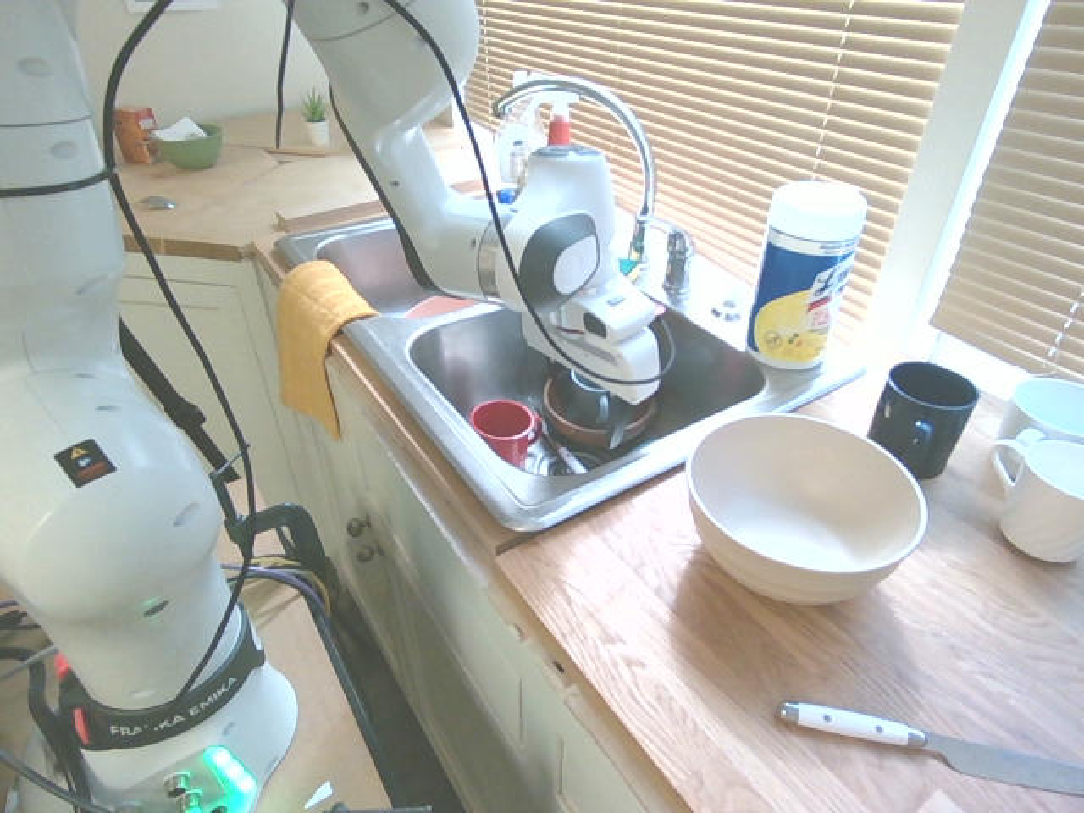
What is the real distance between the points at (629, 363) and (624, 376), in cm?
2.9
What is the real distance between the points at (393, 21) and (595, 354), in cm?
40.6
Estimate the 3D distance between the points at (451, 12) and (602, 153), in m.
0.252
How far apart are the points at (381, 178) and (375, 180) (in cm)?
1.1
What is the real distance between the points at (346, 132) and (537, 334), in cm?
34.6
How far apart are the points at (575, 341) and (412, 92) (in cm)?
36.8
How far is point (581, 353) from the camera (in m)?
0.745
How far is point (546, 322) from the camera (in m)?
0.780
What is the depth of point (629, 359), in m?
0.671
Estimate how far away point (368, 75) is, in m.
0.410
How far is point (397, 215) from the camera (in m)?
0.594
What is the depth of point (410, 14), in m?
0.383
